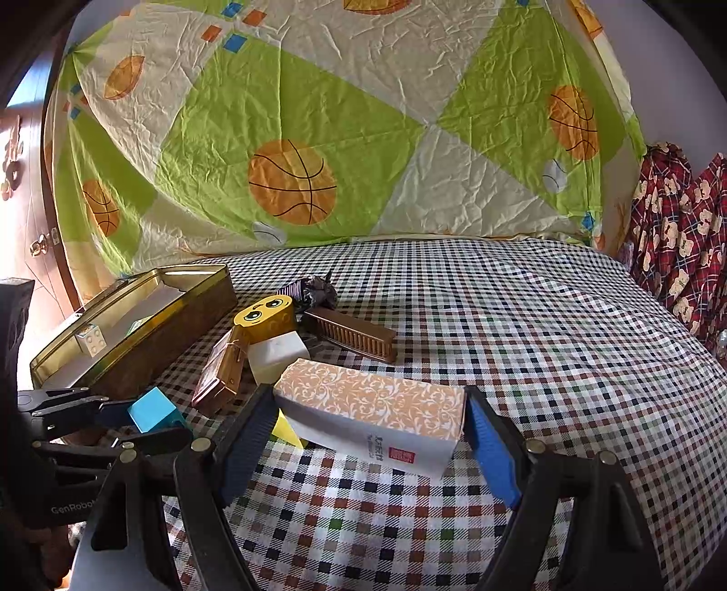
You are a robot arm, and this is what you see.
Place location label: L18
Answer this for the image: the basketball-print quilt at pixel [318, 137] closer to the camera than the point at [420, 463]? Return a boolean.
false
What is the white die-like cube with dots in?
The white cube is in the gold-edged tray on the left.
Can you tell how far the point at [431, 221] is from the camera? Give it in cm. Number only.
46.1
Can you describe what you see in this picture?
A gripper's jaws are around a patterned box over a checkered cloth, with a tray, a brush, blocks and other small items nearby and a basketball-print cloth hanging behind.
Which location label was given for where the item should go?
The item should go to the location labelled L18.
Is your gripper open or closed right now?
Open, around a box
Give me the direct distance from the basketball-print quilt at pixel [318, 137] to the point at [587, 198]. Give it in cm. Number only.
51.9
